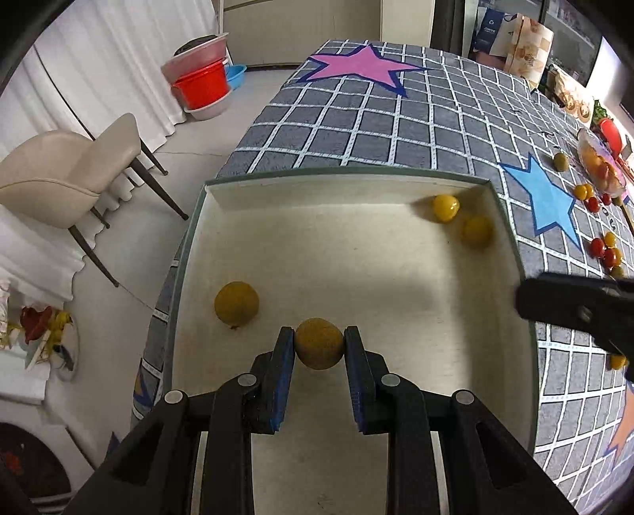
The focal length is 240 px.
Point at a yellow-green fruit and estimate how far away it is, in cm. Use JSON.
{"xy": [317, 338], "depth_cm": 11.1}
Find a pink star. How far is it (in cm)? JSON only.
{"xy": [364, 63], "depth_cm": 28.6}
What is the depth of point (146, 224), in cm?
91.6
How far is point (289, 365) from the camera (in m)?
0.099
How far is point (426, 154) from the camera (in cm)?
19.4
